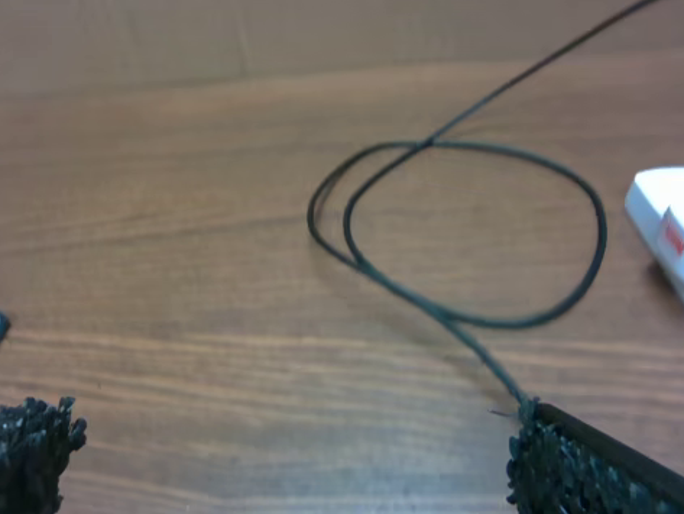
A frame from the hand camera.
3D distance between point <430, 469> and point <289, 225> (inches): 7.7
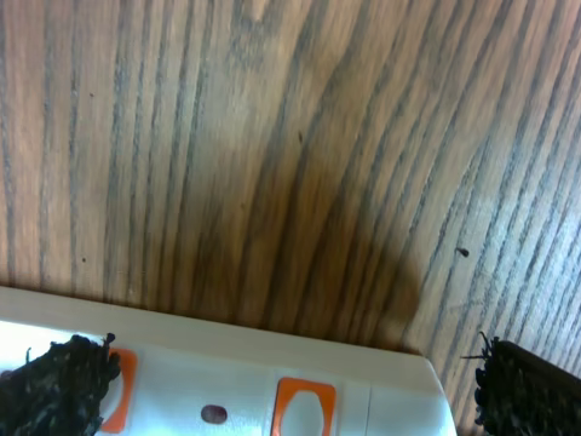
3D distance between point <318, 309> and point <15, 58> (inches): 4.3
